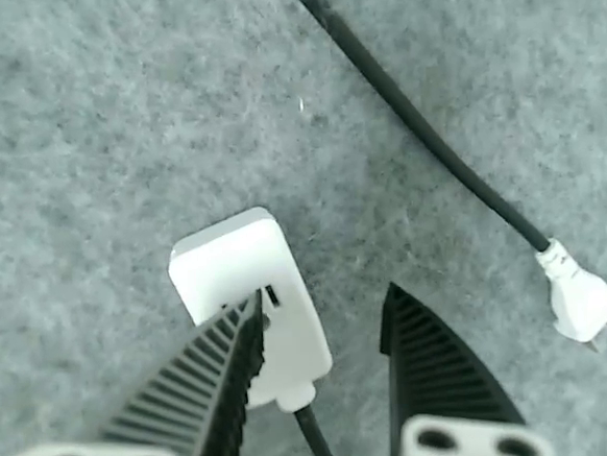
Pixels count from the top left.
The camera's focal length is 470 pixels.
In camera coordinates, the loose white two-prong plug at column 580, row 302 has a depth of 17.0 centimeters.
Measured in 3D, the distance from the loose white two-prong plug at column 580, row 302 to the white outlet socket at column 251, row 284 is 12.3 centimeters.
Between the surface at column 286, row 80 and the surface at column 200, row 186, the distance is 3.7 centimeters.
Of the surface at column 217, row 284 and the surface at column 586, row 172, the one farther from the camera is the surface at column 586, row 172.
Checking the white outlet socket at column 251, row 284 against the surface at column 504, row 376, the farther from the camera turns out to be the surface at column 504, row 376.
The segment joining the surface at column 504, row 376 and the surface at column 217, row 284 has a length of 11.5 centimeters.
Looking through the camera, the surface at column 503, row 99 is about 15.0 centimeters away.
